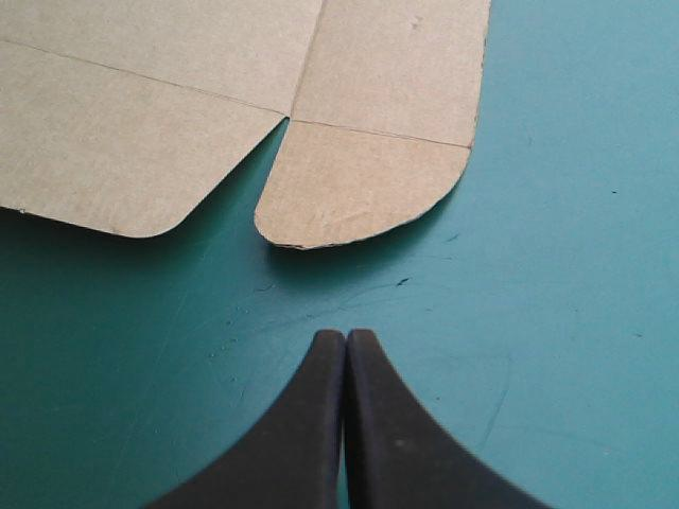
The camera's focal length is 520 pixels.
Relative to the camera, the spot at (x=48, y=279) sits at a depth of 24 centimeters.
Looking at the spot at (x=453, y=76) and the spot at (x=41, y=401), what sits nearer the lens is the spot at (x=41, y=401).
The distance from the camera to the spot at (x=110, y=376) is 22 centimeters.
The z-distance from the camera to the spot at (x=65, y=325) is 23 centimeters.
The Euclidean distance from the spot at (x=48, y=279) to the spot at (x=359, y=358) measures 19 centimeters.
